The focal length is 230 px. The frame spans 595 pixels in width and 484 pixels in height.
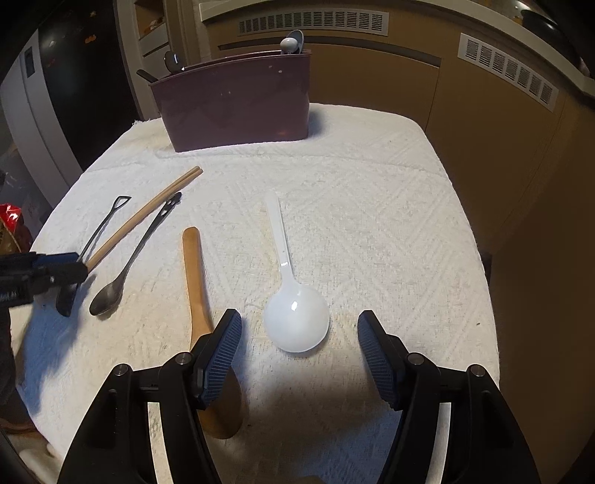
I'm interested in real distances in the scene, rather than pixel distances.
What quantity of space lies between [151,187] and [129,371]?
21.6 cm

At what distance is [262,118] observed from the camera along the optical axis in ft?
0.727

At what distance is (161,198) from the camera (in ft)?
0.637

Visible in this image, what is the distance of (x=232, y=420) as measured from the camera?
8.6 cm

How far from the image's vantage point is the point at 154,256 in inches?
6.16

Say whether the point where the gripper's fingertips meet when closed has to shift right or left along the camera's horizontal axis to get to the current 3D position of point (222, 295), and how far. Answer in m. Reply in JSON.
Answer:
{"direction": "left", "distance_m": 0.049}

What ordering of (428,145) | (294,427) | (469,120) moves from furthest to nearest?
(469,120), (428,145), (294,427)

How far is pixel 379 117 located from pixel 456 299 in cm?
29.0

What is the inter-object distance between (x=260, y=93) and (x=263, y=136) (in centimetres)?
5.5

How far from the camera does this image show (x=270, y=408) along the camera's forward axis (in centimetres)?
9.8

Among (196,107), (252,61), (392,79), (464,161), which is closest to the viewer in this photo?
(252,61)

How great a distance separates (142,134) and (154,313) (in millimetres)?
383

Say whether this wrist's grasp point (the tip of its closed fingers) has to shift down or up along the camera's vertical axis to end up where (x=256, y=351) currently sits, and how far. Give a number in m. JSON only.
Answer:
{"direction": "down", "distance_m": 0.018}

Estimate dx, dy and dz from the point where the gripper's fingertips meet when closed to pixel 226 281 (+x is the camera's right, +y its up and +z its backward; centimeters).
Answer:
(-4.8, 1.8, -1.4)

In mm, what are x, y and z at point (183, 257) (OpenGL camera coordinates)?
(-85, -3, -155)

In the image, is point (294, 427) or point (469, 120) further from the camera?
point (469, 120)

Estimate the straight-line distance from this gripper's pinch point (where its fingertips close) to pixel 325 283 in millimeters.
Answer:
27

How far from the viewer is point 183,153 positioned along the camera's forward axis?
9.69 inches

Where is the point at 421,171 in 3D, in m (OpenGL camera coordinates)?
(0.132, 0.087, -0.209)

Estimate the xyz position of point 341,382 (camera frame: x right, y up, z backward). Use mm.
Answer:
(23, -69, -106)

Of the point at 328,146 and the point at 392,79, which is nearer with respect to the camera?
the point at 328,146

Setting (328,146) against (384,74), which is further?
(384,74)

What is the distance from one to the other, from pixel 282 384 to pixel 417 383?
71 millimetres

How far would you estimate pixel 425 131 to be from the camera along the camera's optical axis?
0.524m

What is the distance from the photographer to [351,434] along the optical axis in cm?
8.8

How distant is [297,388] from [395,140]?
0.284m

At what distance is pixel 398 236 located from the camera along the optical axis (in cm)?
16.0
